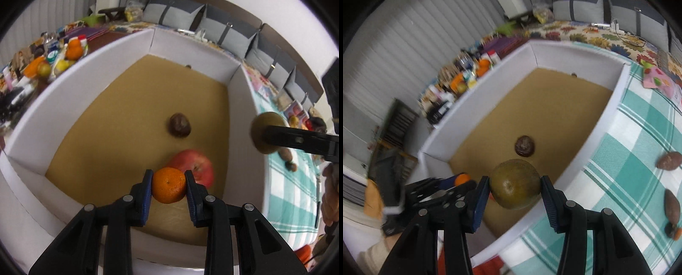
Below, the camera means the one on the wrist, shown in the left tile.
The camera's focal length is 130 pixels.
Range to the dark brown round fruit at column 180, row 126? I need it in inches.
8.6 inches

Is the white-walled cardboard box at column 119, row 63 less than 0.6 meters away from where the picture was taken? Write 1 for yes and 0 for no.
1

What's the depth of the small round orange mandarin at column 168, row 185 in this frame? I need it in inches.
3.8 inches

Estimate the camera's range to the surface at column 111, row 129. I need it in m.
0.208 meters

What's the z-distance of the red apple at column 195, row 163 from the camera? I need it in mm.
158 millimeters

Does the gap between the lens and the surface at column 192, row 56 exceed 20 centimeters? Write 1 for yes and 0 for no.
1

